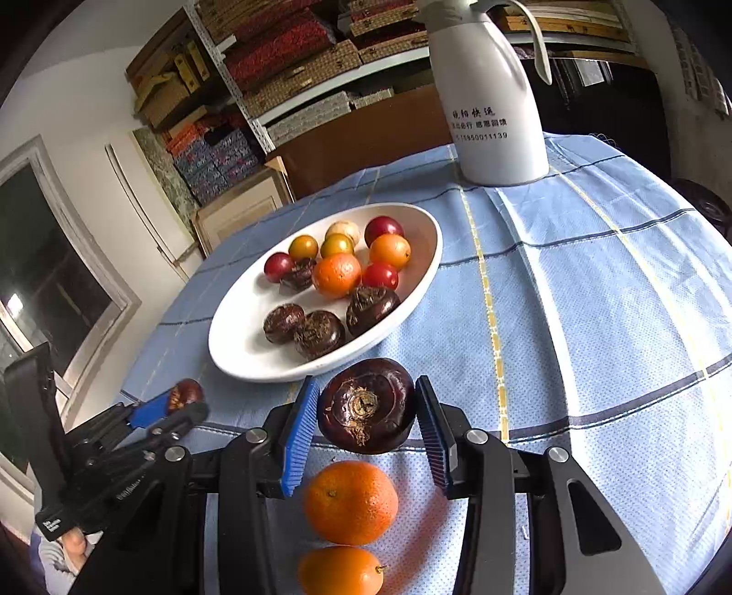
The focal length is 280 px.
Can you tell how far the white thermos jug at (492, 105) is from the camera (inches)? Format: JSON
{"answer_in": 9.9}

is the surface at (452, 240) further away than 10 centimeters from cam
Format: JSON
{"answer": true}

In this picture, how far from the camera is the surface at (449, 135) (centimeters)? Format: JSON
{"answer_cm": 93.0}

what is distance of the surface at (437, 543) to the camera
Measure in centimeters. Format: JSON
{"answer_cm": 10.2}

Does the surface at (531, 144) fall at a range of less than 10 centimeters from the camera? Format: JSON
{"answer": false}

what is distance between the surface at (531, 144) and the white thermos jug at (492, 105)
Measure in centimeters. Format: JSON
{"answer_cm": 7.4}

